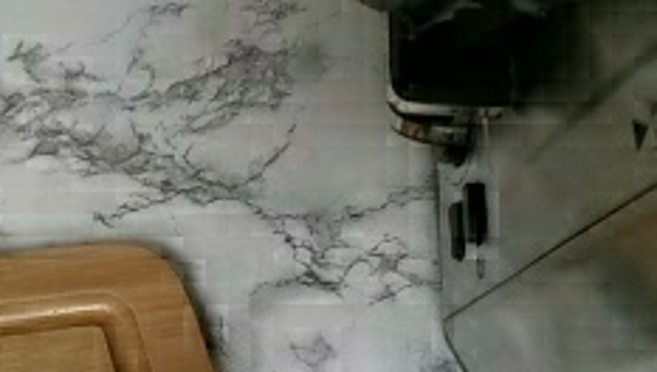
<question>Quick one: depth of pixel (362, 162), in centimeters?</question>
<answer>28.8 cm</answer>
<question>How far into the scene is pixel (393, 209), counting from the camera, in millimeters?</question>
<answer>283 mm</answer>
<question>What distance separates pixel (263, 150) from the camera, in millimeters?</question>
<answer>284 mm</answer>
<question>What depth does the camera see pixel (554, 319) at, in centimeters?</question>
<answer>18.2 cm</answer>
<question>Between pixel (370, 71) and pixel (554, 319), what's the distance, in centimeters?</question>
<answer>13.9 cm</answer>
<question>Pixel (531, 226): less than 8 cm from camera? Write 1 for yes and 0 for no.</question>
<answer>0</answer>
